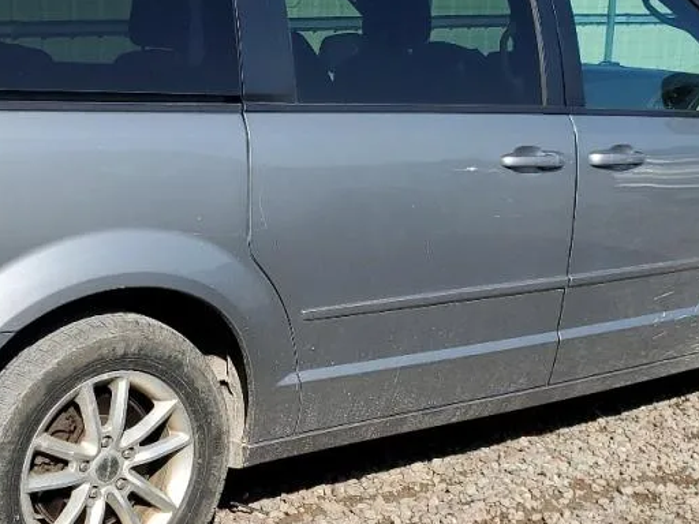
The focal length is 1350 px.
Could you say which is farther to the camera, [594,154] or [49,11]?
[594,154]

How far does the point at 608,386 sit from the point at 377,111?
59.8 inches

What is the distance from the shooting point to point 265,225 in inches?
144

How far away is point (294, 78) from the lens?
3.78 meters

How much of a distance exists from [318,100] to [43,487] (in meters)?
1.32

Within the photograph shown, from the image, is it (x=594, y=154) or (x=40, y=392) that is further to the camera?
(x=594, y=154)

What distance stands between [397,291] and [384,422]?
1.47ft

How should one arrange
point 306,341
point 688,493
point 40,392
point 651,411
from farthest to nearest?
point 651,411 → point 688,493 → point 306,341 → point 40,392

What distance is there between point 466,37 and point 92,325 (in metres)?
1.61

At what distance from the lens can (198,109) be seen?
11.7ft

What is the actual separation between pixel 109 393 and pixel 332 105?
104 cm

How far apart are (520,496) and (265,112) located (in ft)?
5.50

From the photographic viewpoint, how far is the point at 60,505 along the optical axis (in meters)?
3.49

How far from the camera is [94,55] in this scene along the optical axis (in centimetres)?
342

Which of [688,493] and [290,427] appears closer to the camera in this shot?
[290,427]

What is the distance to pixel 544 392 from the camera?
466 centimetres

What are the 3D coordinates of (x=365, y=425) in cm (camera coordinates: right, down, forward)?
(5, 50, 415)

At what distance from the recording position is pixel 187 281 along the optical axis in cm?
350

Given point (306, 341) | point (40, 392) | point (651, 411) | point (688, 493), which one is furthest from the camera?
point (651, 411)

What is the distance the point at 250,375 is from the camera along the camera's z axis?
377 cm

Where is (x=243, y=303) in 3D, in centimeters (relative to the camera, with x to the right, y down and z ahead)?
(-29, 11, 365)

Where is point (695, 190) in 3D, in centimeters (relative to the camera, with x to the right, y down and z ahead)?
(121, -25, 489)

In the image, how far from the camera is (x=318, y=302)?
384 cm
